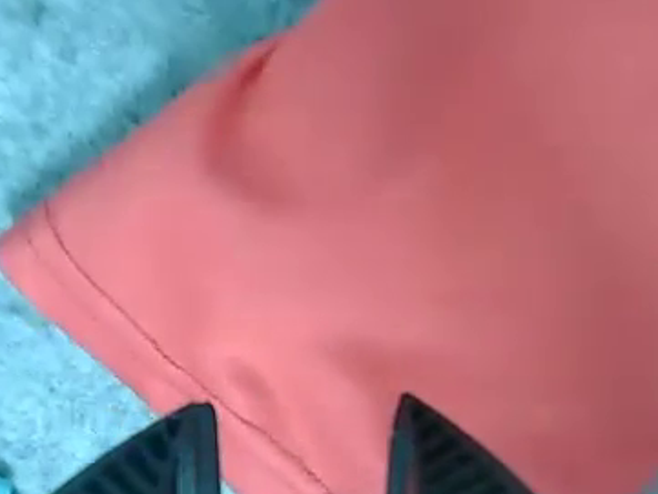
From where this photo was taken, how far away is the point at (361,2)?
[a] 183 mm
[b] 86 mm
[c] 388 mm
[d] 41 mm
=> a
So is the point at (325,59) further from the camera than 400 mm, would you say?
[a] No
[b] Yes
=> a
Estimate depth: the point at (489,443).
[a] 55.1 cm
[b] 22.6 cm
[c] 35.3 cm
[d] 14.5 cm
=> b
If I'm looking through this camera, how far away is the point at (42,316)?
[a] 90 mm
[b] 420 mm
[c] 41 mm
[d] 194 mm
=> d
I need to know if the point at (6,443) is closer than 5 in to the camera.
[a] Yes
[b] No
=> b
